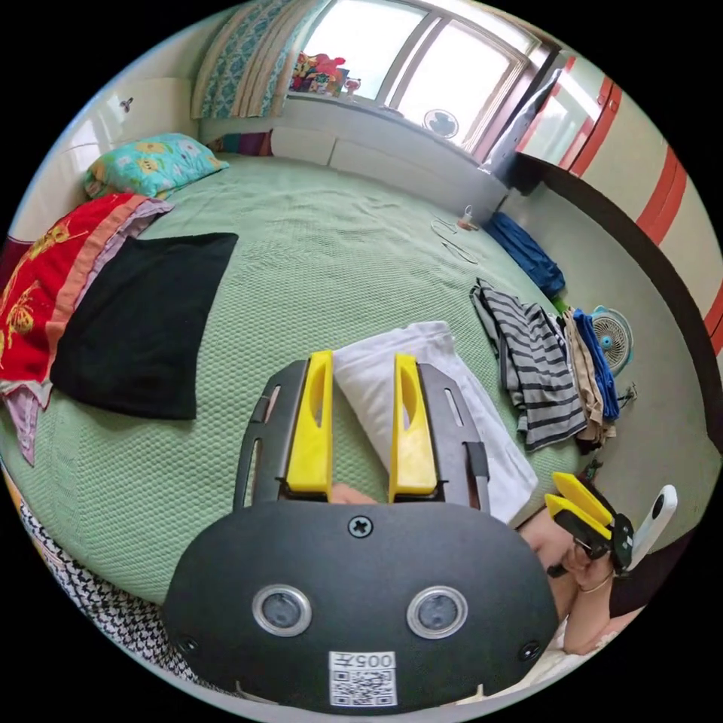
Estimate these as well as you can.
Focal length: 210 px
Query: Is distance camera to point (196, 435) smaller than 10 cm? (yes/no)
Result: No.
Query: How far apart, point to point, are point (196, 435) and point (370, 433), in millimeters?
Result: Somewhere around 192 mm.
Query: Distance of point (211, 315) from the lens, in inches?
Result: 9.4 in.
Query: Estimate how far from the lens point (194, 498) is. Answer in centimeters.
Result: 14.9 cm.
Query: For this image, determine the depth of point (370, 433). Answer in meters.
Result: Roughly 0.228 m.
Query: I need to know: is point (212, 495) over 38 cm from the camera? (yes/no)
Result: No.
